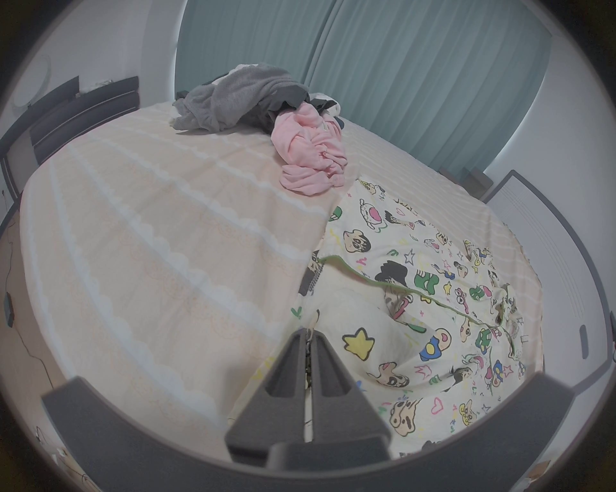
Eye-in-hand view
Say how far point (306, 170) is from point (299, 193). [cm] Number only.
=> 3.9
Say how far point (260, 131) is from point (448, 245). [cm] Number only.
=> 53.2
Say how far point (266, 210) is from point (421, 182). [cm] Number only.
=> 65.6
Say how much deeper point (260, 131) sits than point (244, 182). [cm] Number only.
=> 14.1
